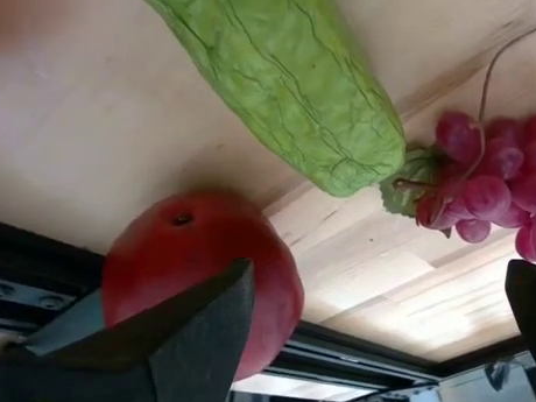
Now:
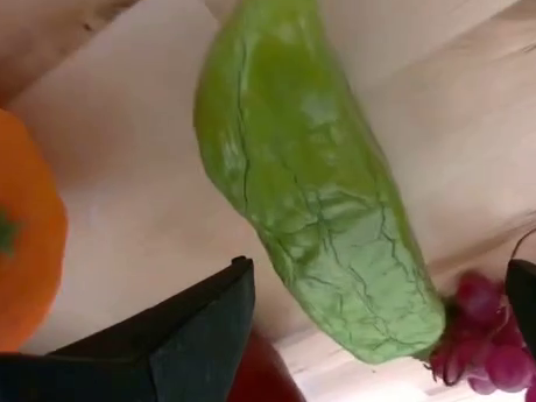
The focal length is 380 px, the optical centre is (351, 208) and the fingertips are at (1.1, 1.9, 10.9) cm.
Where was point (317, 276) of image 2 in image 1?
[239, 69]
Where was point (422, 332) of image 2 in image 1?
[381, 151]
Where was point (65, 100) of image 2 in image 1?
out of view
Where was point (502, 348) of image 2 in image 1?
[478, 178]
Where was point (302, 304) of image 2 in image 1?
[241, 116]
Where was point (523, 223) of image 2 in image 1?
[498, 40]
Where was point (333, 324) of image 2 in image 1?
[281, 141]
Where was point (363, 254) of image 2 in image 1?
[279, 35]
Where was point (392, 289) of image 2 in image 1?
[328, 87]
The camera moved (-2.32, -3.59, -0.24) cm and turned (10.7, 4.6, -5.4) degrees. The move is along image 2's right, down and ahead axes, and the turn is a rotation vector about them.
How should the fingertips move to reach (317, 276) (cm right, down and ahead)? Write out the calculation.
Match in image 1: (239, 69)
Lens distortion: small
With the camera's turn undone = (239, 69) rotated by (-10.7, -4.6, 5.4) degrees = (222, 132)
Shift in y = 132 - 276 = -144 px
Pixels from centre = 132 - 208 = -76 px
Depth = (focal length * move down - pixels from centre * move ahead) / shift = (380 * (-3.59) - (-76) * (-0.24)) / (-144) = (-1364.2 - 18.24) / (-144) = -1382.44 / (-144) = 9.6 cm
Right of the camera = (x - centre x) * depth / focal length = (317 - 351) * 9.6 / 380 = -0.9 cm
Down from the camera = (y - centre y) * depth / focal length = (276 - 208) * 9.6 / 380 = 1.7 cm
Offset = (right, down, depth) - fingertips = (-0.9, 1.7, 9.6) - (1.1, 1.9, 10.9) = (-2.0, -0.2, -1.3) cm
If I closed now, would that point be between the fingertips? yes
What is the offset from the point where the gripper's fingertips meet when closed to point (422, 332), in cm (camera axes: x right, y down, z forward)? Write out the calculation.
Match in image 1: (381, 151)
Lens distortion: small
With the camera's turn undone = (381, 151) rotated by (-10.7, -4.6, 5.4) degrees = (352, 224)
Shift in y = 224 - 332 = -108 px
Pixels from centre = 224 - 208 = 16 px
Depth = (focal length * move down - pixels from centre * move ahead) / shift = (380 * (-3.59) - 16 * (-0.24)) / (-108) = (-1364.2 - (-3.84)) / (-108) = -1360.36 / (-108) = 12.6 cm
Right of the camera = (x - centre x) * depth / focal length = (422 - 351) * 12.6 / 380 = 2.4 cm
Down from the camera = (y - centre y) * depth / focal length = (332 - 208) * 12.6 / 380 = 4.1 cm
Offset = (right, down, depth) - fingertips = (2.4, 4.1, 12.6) - (1.1, 1.9, 10.9) = (1.3, 2.2, 1.7) cm
If I closed now, would that point be between the fingertips? no
